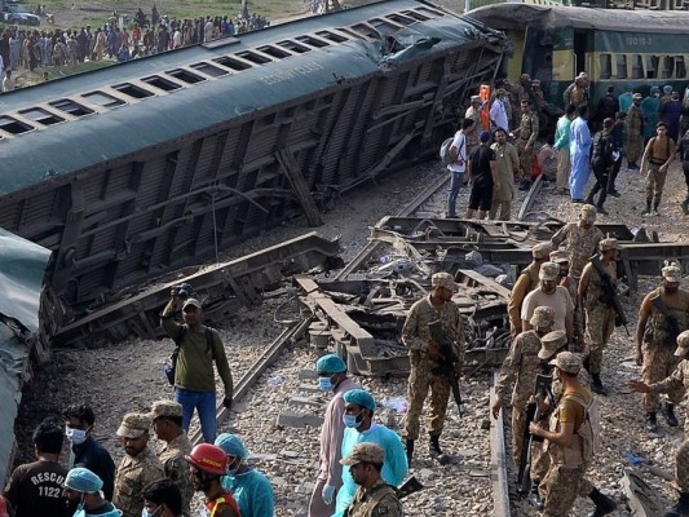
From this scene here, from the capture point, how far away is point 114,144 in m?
17.6

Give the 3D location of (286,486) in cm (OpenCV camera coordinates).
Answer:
(-48, 188, 1201)

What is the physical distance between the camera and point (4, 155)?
1597 centimetres

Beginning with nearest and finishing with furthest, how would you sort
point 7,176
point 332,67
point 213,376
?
point 213,376
point 7,176
point 332,67

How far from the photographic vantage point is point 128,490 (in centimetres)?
831

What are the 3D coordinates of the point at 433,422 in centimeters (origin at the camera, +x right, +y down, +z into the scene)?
(76, 142, 1282)

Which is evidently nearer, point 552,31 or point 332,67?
point 332,67

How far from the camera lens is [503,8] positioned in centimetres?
2929

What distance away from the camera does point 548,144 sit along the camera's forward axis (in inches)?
1153

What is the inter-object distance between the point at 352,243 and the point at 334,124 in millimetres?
2981

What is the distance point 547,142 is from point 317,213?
8.59m

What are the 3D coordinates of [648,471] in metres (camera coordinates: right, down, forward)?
(2.68, 1.91, 13.50)

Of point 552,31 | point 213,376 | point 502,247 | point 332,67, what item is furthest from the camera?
point 552,31

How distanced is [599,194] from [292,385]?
1003 centimetres

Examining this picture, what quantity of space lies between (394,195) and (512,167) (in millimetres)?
3472

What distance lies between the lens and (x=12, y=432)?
415 inches

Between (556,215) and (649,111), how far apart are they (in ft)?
19.6

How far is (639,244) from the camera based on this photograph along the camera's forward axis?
753 inches

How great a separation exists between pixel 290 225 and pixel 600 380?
794 centimetres

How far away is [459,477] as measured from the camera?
1257cm

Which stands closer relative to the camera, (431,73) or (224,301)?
(224,301)

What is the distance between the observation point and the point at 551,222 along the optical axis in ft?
66.9

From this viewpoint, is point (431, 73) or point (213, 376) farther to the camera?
point (431, 73)
